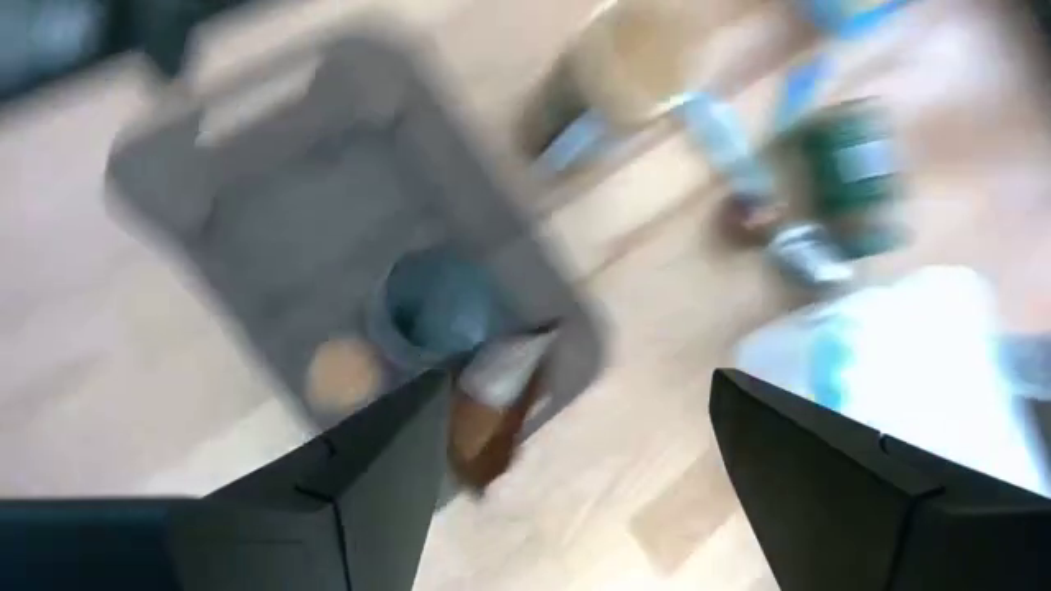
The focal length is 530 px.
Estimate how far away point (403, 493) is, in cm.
7.8
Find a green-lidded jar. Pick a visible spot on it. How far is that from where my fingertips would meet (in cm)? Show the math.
Where the fingertips would meet: pixel (579, 389), depth ≈ 10.9 cm
Green-lidded jar: pixel (844, 138), depth ≈ 35.5 cm
Ahead = object depth - fingertip depth = 35.5 - 10.9 = 24.6 cm
Right of the fingertips ≈ 20.4 cm
Down from the fingertips ≈ -12.7 cm
Total distance = sqrt(ahead^2 + right^2 + down^2) = sqrt(24.6^2 + 20.4^2 + (-12.7)^2) = 34.4 cm
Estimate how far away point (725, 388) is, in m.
0.10
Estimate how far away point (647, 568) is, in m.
0.33
